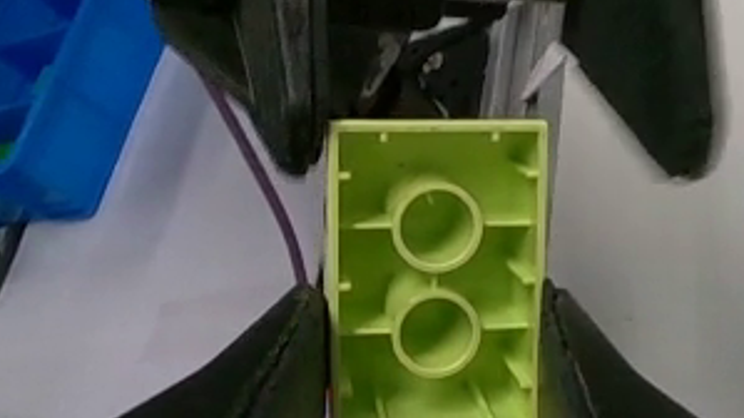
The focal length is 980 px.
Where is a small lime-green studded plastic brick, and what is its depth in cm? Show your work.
Pixel: (436, 202)
Opposite edges: (327, 281), (541, 281)
Apparent size = 541 - 327 = 214 px
Actual size ≈ 3.1 cm
Depth = focal length · actual size / apparent size = 980 · 3.1 / 214 = 14.2 cm
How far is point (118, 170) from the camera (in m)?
0.817
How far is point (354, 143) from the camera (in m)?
0.138
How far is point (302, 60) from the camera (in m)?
0.142
